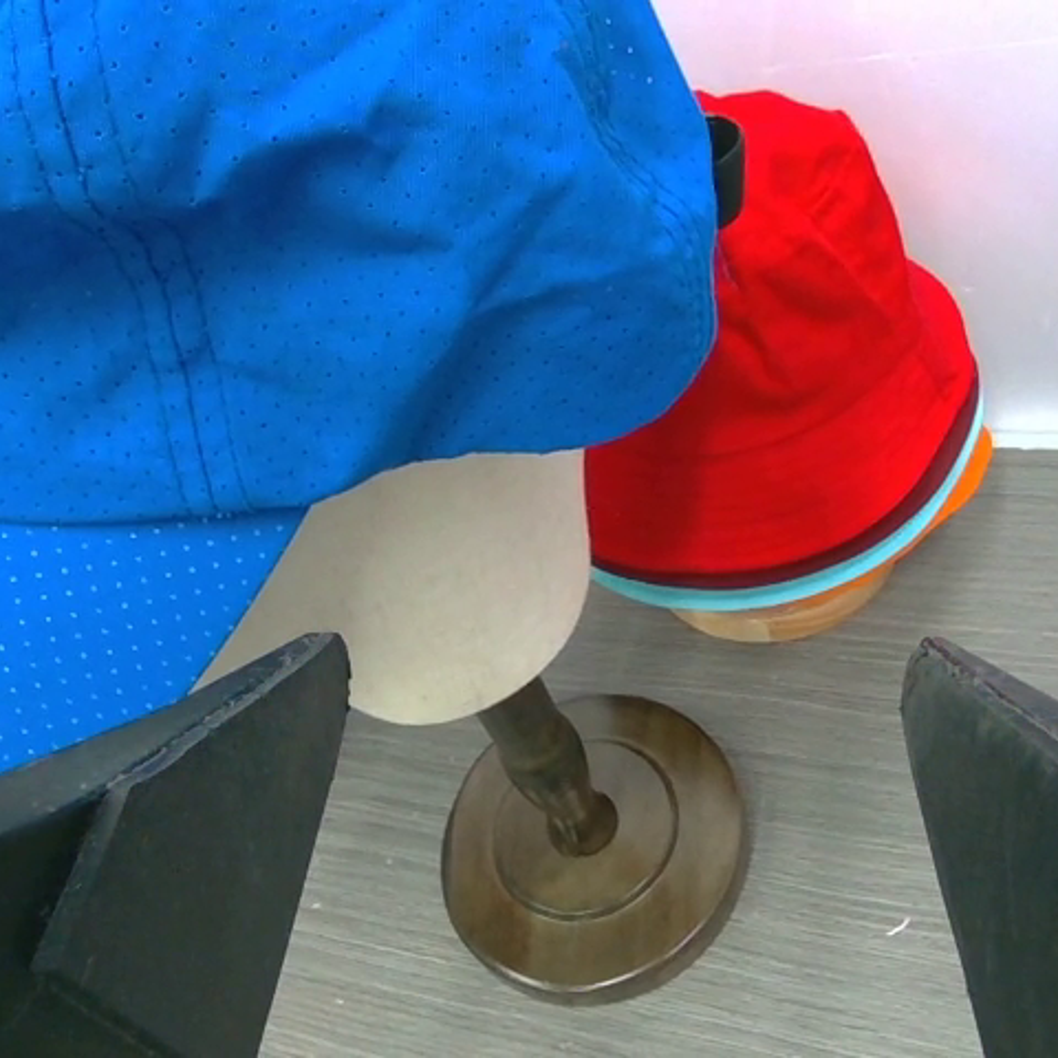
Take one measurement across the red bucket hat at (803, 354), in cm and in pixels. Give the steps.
Actual size ≈ 18.4 cm
Edge pixels: (735, 571), (867, 155)
Apparent size = sqrt((867 - 735)^2 + (571 - 155)^2) = 436 px
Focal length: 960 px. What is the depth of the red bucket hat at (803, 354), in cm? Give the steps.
Distance = focal length * actual size / apparent size = 960 * 18.4 / 436 = 40.5 cm
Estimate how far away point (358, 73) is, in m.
0.131
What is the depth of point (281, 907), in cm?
12.3
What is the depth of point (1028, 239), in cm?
51.6
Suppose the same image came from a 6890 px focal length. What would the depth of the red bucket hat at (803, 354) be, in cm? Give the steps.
Distance = focal length * actual size / apparent size = 6890 * 18.4 / 436 = 290.8 cm
